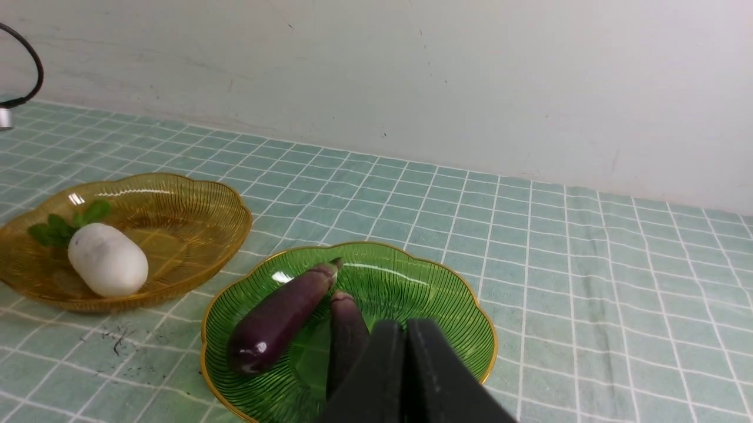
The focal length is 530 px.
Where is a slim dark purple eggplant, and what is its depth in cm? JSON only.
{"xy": [262, 335], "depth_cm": 43.6}
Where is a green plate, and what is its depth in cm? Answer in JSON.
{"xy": [403, 286], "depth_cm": 53.8}
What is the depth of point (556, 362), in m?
0.48
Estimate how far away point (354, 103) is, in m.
0.82
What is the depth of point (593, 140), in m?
0.76
